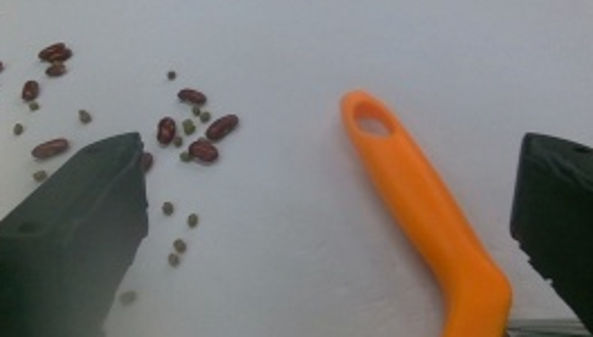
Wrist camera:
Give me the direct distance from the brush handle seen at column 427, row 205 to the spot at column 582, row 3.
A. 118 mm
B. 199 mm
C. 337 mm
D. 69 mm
B. 199 mm
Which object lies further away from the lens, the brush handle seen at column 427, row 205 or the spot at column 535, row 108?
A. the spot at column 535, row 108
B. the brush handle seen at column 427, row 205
A. the spot at column 535, row 108
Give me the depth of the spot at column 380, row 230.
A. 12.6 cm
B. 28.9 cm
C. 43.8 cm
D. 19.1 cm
D. 19.1 cm
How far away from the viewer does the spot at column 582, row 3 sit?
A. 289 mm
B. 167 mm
A. 289 mm
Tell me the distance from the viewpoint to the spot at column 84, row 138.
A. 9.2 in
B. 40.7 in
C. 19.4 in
A. 9.2 in
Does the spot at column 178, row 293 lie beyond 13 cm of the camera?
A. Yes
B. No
A. Yes
